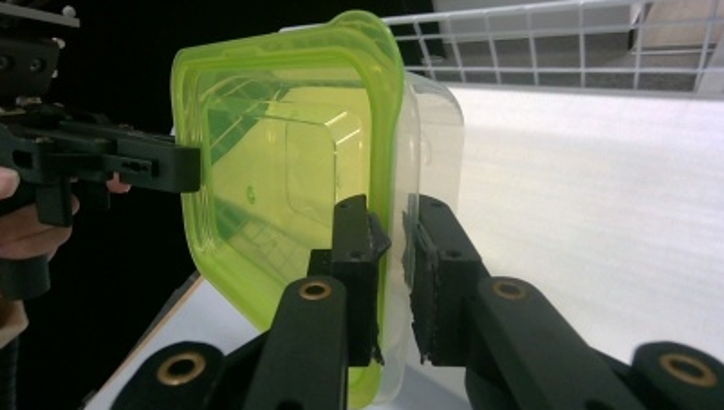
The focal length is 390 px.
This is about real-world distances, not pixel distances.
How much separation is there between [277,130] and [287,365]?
0.482ft

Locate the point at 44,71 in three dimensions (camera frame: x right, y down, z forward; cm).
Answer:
(-17.6, -7.4, 21.3)

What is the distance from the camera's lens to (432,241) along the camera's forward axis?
0.082 metres

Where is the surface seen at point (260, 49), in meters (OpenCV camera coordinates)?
(-0.039, -0.060, 0.151)

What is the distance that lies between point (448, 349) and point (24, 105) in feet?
0.834

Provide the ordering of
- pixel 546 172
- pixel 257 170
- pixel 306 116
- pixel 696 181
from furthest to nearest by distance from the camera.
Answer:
pixel 546 172, pixel 696 181, pixel 257 170, pixel 306 116

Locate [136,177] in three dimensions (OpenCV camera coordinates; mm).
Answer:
(-123, -15, 210)

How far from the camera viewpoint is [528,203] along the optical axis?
0.399m

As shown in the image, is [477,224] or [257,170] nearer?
[257,170]

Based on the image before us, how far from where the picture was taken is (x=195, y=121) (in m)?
0.209

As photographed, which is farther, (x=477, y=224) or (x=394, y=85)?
(x=477, y=224)

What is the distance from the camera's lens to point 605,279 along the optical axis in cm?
33.3

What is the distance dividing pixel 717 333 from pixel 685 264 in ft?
0.176

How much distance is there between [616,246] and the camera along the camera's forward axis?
13.48 inches

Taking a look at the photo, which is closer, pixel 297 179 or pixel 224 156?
pixel 297 179

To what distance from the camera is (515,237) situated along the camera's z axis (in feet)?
1.277

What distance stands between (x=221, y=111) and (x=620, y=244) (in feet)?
1.111

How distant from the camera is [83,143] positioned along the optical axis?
0.624ft

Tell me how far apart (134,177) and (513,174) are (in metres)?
0.358

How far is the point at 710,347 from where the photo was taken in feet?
0.916

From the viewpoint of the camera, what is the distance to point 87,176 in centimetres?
19.6

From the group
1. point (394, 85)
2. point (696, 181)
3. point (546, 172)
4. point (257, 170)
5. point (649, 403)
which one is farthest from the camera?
point (546, 172)

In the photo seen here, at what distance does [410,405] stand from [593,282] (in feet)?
0.623
